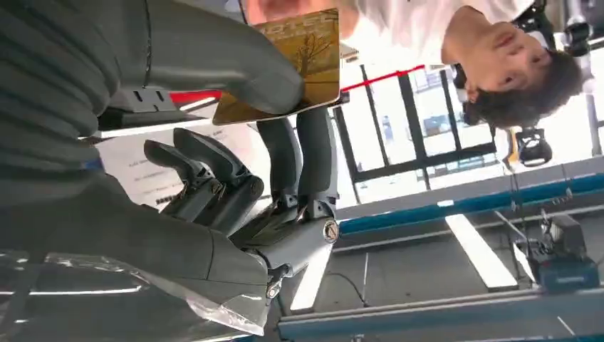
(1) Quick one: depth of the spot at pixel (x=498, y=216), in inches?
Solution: 133.9 inches
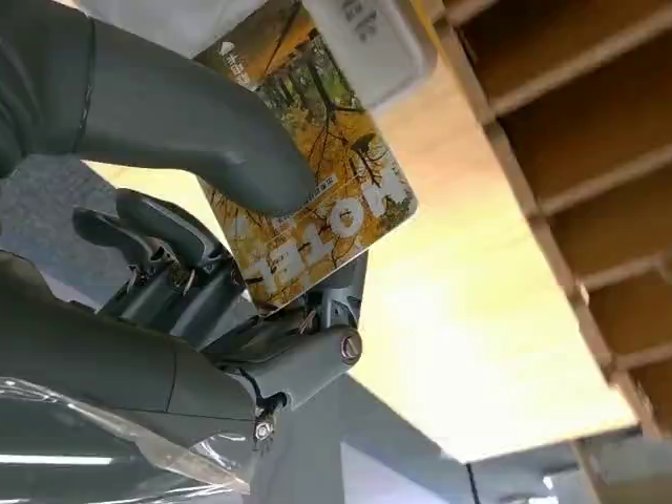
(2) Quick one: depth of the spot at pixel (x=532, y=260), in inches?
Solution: 11.1 inches
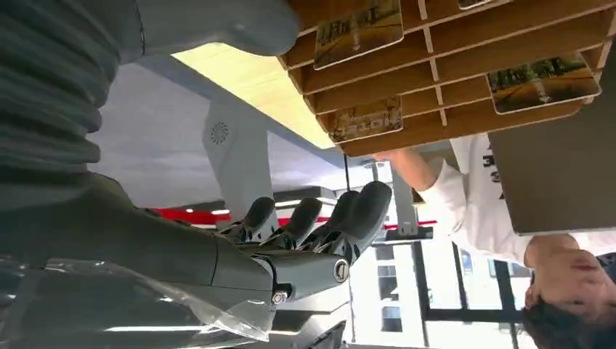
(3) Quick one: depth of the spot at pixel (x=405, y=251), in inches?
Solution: 192.7 inches
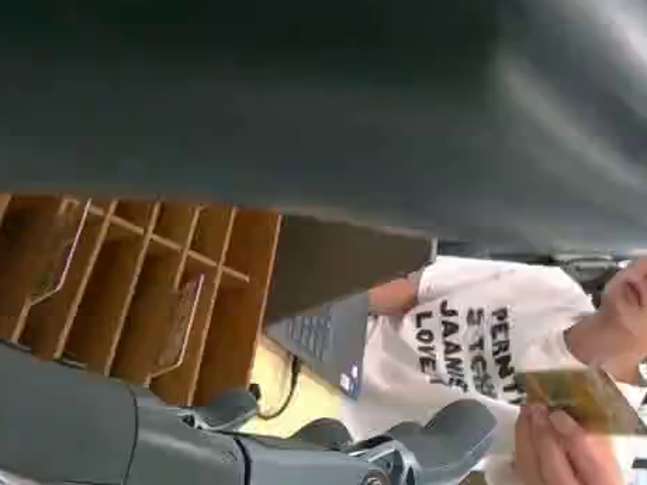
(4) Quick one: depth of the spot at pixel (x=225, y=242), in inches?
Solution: 15.8 inches
